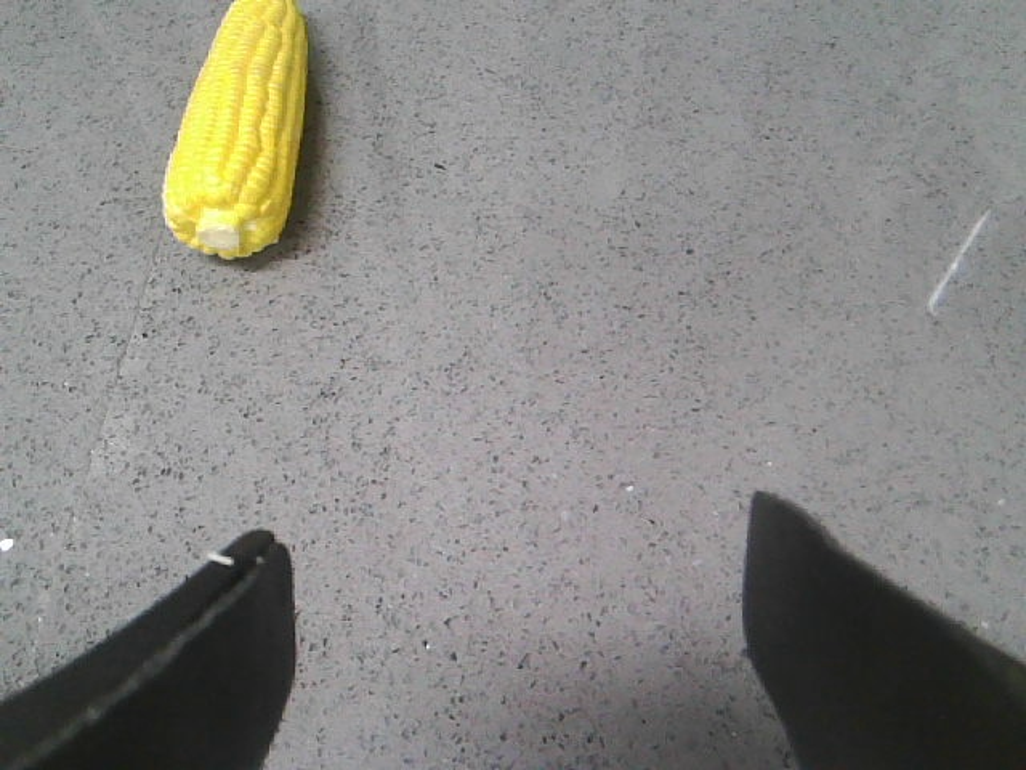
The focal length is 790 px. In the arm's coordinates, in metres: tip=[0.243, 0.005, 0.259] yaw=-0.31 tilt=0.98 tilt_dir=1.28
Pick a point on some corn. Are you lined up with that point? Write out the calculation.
Corn: pixel (230, 175)
Where the gripper would land, going straight down: (542, 766)
Offset right in the image ~ -0.117 m
Offset up in the image ~ 0.205 m
Image right, in the arm's axes = (cos(yaw), sin(yaw)) = (cos(-0.31), sin(-0.31)) = (0.952, -0.305)
Image up, in the arm's axes = (-sin(yaw), cos(yaw)) = (0.305, 0.952)
Move = offset right * image right + offset up * image up = -0.117 * (0.952, -0.305) + 0.205 * (0.305, 0.952) = (-0.049, 0.231) m
Goal = tip + move = (0.243, 0.005) + (-0.049, 0.231) = (0.194, 0.236) m
Length of the move = sqrt((-0.049)**2 + 0.231**2) = 0.236 m
Lined up (within 0.02 m)? 0.236 >= 0.02, so no
